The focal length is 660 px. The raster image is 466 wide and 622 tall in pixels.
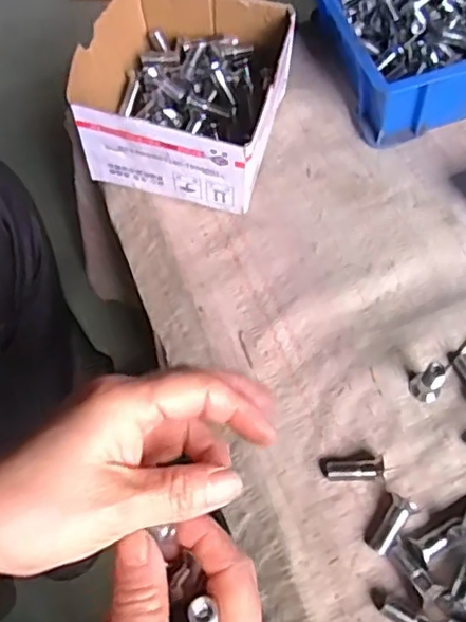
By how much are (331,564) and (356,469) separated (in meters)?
0.056

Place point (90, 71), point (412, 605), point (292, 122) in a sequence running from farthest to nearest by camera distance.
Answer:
point (292, 122)
point (90, 71)
point (412, 605)

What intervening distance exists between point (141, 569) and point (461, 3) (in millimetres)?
495

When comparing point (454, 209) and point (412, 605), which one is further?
point (454, 209)

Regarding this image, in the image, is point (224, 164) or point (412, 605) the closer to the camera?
point (412, 605)

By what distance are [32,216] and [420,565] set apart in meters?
0.313

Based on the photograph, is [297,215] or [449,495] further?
[297,215]

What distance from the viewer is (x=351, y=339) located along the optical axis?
18.08 inches

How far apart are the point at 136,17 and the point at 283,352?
11.71 inches

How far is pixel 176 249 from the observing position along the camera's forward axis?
0.487 m

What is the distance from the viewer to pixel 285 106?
54.7cm

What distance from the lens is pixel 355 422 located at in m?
0.430

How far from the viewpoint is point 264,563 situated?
1.316 ft

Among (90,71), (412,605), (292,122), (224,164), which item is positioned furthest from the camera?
(292,122)

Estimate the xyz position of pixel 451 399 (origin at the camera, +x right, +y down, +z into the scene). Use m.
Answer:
(0.146, 0.058, 0.437)

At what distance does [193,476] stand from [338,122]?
36.8cm

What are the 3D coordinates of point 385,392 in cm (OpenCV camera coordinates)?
(10.1, 5.3, 43.6)

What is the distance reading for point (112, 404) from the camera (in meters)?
0.265

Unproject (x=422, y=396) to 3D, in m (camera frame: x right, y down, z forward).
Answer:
(0.126, 0.056, 0.437)

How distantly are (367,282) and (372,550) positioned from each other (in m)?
0.180

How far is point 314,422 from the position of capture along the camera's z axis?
16.90 inches

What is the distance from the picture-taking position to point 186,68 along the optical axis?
0.511 meters

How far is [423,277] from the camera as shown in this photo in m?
0.481
